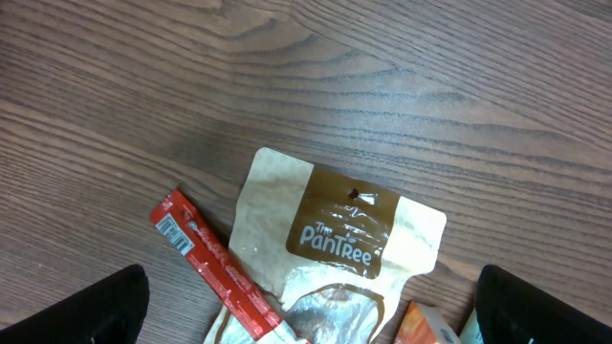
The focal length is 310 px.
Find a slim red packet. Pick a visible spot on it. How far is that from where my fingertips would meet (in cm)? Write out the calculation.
Where the fingertips would meet: at (303, 282), depth: about 9.5 cm
Slim red packet: at (177, 220), depth: about 23.2 cm
Ahead = object depth - fingertip depth = 23.2 - 9.5 = 13.7 cm
Right of the fingertips: about -9.6 cm
Down from the fingertips: about 0.2 cm
Total distance = sqrt(ahead^2 + right^2 + down^2) = sqrt(13.7^2 + (-9.6)^2 + 0.2^2) = 16.7 cm
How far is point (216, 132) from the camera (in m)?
0.230
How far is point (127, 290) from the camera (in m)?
0.085
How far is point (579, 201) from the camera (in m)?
0.242
